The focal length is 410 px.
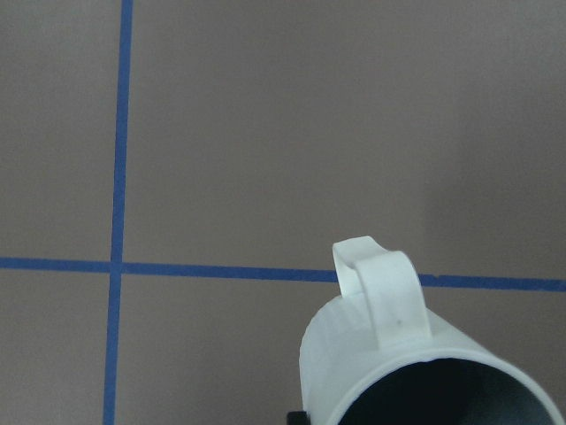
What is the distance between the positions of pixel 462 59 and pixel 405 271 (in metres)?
0.27

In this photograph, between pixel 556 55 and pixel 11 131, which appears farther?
pixel 11 131

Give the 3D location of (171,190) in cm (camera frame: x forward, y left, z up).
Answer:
(35.3, 9.6, 2.1)

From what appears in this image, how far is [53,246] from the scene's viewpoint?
357mm

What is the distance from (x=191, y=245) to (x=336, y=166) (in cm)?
14.0

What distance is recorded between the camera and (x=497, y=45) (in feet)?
1.11

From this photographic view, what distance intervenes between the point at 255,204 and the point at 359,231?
3.55 inches

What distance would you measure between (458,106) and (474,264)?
0.13 m

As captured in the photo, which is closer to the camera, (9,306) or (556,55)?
(556,55)

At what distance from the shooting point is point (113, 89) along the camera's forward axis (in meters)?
0.36

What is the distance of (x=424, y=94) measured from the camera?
0.34 metres

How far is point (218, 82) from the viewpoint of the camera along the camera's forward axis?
352mm

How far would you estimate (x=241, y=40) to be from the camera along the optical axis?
352 mm

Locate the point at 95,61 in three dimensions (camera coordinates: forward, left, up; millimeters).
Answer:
(359, 165, 134)

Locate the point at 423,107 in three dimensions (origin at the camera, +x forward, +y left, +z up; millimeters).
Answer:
(342, -116, 89)

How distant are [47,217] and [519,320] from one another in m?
0.41

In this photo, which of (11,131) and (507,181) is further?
(11,131)

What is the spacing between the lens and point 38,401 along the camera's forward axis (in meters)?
0.35

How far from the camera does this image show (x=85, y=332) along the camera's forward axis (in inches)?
13.95

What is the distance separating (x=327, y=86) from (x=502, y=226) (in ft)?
0.60

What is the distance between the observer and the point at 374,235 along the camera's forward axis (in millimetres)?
342
